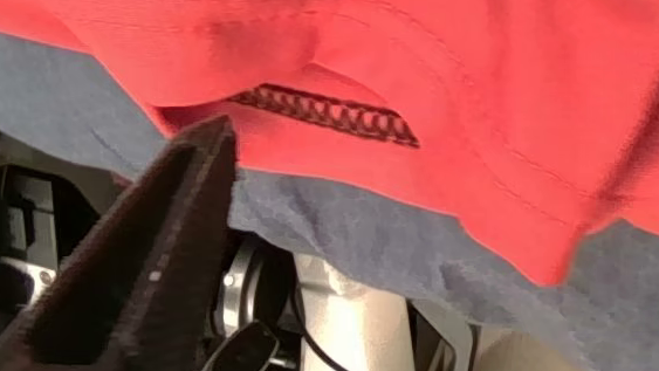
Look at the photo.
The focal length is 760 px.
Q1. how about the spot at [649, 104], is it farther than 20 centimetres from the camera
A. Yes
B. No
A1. B

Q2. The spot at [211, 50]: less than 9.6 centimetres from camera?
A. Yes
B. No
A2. B

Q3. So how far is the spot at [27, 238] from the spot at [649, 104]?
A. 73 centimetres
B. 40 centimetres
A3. A

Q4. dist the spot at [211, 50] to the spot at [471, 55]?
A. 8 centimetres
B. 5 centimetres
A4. B

